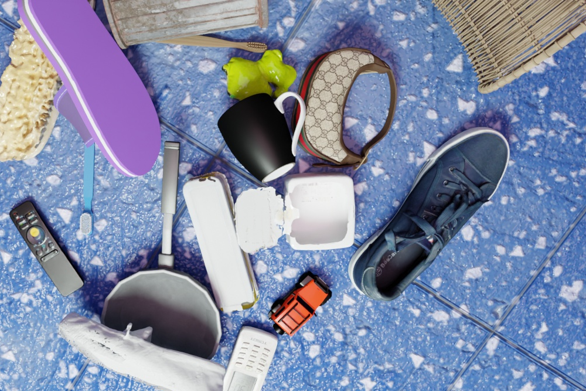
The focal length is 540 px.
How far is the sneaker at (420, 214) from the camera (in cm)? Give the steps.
Edge pixels: (500, 133), (358, 291)
True size across the line of sight: about 29.0 cm
Size in pixels = sqrt((500 - 358)^2 + (291 - 133)^2) = 212 px
Distance = focal length * true size / size in pixels = 540 * 29.0 / 212 = 73.9 cm
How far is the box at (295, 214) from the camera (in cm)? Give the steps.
Edge pixels: (235, 215), (354, 209)
True size across the line of sight: about 16.9 cm
Size in pixels = sqrt((354 - 235)^2 + (215 - 209)^2) = 119 px
Distance = focal length * true size / size in pixels = 540 * 16.9 / 119 = 76.7 cm
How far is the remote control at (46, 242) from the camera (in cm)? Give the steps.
Edge pixels: (17, 205), (74, 291)
True size across the line of sight: about 15.3 cm
Size in pixels = sqrt((74 - 17)^2 + (291 - 205)^2) = 103 px
Distance = focal length * true size / size in pixels = 540 * 15.3 / 103 = 80.2 cm
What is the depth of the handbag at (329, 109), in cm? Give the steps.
Edge pixels: (343, 48), (343, 166)
True size across the line of sight: about 16.4 cm
Size in pixels = 166 - 48 = 118 px
Distance = focal length * true size / size in pixels = 540 * 16.4 / 118 = 75.1 cm
